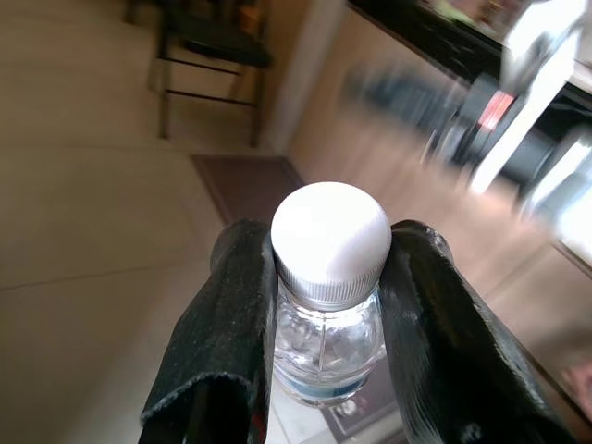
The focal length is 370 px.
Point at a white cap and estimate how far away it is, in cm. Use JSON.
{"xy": [329, 227], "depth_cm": 8.5}
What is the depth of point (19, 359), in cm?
83.0
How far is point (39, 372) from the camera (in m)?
0.830
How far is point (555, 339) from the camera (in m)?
0.914
